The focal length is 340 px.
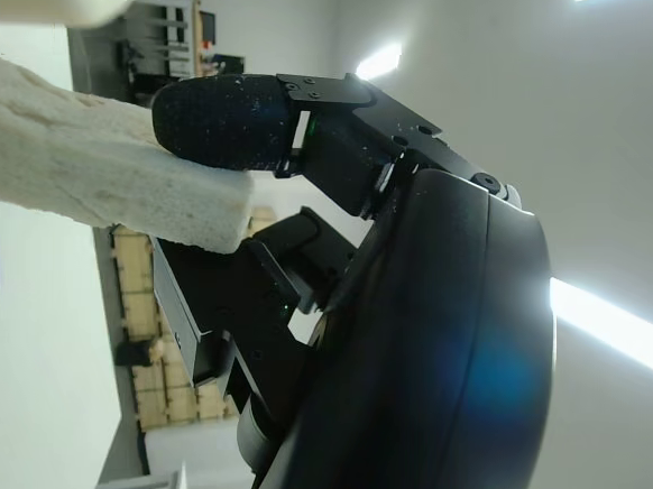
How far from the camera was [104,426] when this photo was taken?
567mm

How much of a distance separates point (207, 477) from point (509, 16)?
443.6 centimetres

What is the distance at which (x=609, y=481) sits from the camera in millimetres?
1641

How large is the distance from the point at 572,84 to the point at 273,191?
2.792 metres

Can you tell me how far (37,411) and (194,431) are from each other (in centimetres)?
328.1

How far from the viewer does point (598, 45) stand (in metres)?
1.700

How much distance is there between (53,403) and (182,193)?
0.486 meters

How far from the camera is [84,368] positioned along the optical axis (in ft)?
1.615

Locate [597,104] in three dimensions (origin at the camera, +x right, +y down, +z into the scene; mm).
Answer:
(1363, -703, 1733)

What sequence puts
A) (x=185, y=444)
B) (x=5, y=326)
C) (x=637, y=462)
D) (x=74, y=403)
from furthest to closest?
(x=185, y=444), (x=637, y=462), (x=74, y=403), (x=5, y=326)

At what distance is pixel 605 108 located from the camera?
1.697 meters

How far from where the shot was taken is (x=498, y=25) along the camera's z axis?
7.588 feet

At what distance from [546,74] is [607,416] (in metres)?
1.860

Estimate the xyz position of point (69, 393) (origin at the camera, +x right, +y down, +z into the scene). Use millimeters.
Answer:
(-352, 203, 441)

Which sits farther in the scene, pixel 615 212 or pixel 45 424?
pixel 615 212

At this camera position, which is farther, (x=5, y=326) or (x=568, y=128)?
(x=568, y=128)

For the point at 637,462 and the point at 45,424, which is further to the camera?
the point at 637,462

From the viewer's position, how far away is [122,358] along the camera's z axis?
2.755 m

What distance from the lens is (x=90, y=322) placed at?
0.519m

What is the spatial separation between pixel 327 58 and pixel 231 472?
16.165 ft

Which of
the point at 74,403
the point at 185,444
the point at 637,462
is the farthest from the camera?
the point at 185,444

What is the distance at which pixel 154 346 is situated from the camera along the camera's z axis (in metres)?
2.875

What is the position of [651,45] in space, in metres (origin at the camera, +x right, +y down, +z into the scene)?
(1.414, -0.867, 1.467)
